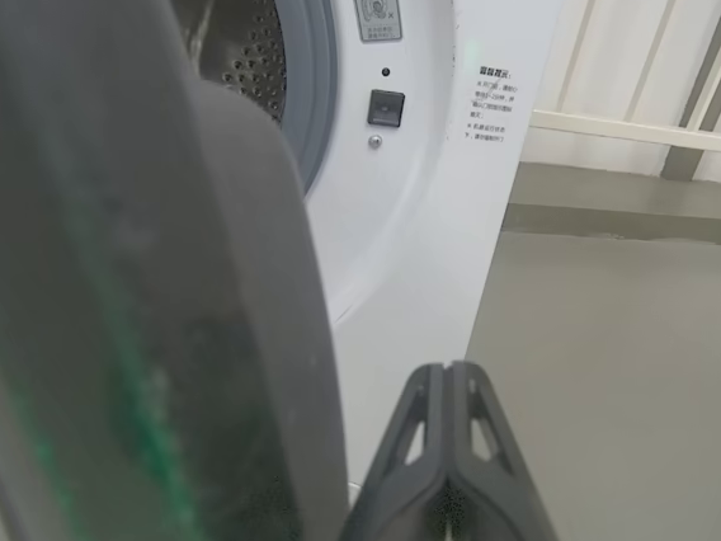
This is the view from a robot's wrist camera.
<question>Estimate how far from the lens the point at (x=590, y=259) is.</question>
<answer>1185 millimeters or so.</answer>
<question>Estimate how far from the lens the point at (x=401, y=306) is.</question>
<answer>437 millimeters or so.</answer>
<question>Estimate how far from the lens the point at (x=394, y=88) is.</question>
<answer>367 millimeters or so.</answer>
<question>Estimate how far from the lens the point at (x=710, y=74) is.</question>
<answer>1298 millimeters or so.</answer>
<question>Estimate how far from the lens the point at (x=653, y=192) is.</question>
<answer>1396 millimeters or so.</answer>
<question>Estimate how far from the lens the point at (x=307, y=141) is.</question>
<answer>374 millimeters or so.</answer>
